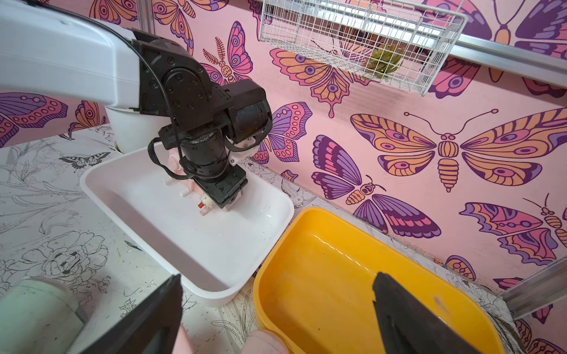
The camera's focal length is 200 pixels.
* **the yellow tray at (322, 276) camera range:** 15.3 inches.
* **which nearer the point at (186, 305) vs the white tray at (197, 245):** The point at (186, 305).
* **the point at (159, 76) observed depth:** 6.9 inches.
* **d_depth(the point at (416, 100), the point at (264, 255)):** 3.9 inches.
